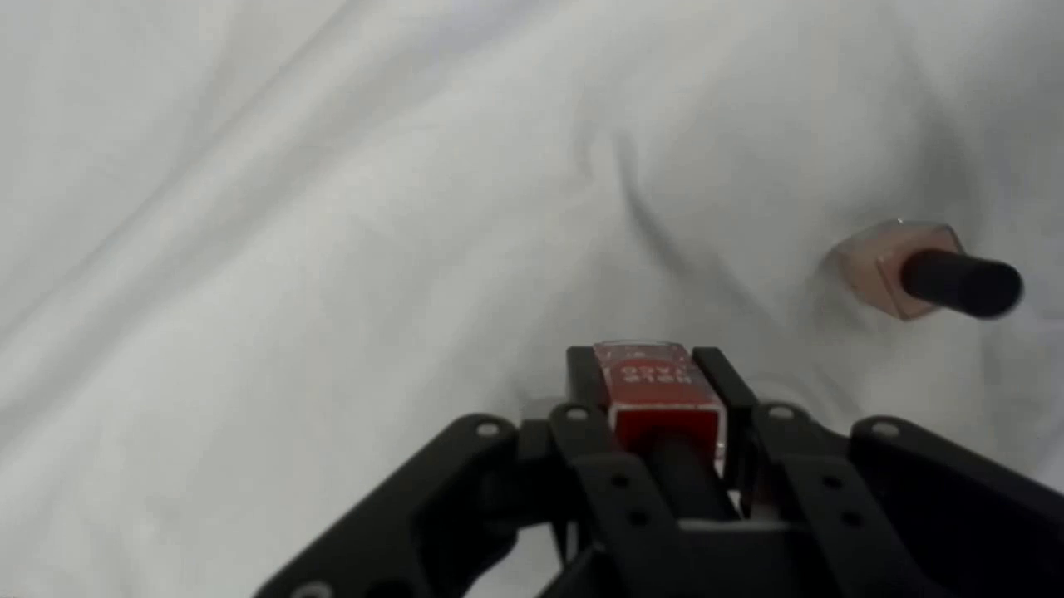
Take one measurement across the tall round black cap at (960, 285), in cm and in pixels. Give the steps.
True size ≈ 1.7 cm
Edges: (956, 310), (967, 255)
Apparent size = √((967 - 956)² + (310 - 255)²) = 56 px
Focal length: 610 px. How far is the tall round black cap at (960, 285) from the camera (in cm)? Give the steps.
Depth = focal length · true size / apparent size = 610 · 1.7 / 56 = 18.5 cm
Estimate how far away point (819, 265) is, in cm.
25.0
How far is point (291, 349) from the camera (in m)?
0.29
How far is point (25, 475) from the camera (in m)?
0.33
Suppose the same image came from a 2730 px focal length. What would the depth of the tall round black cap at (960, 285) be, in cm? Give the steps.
Depth = focal length · true size / apparent size = 2730 · 1.7 / 56 = 82.9 cm
